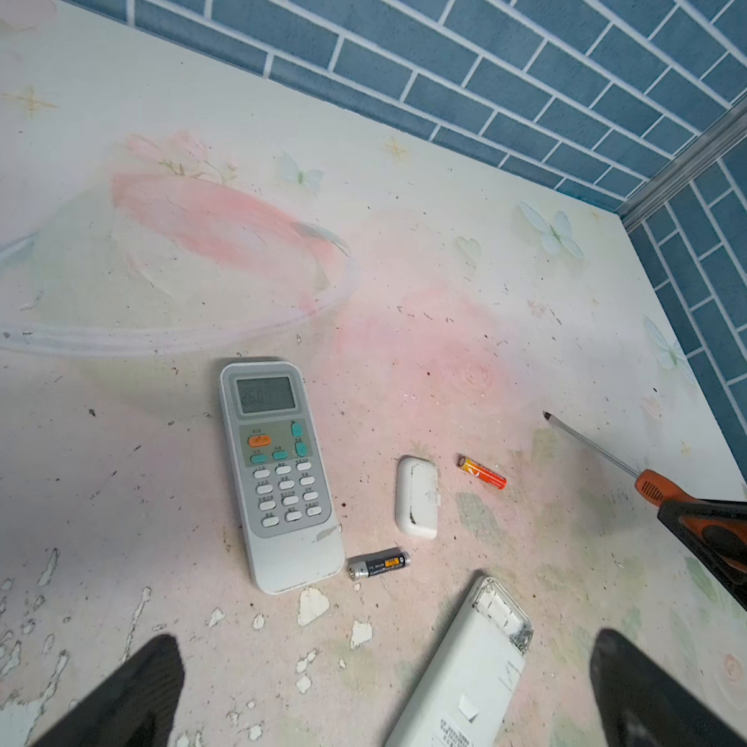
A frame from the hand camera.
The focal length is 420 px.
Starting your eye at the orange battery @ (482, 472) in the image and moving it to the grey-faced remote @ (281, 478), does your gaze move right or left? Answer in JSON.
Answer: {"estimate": "left"}
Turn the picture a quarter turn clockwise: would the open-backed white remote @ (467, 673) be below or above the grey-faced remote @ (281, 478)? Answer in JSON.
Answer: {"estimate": "below"}
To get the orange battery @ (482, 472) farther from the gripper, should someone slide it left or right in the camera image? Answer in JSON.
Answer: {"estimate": "right"}
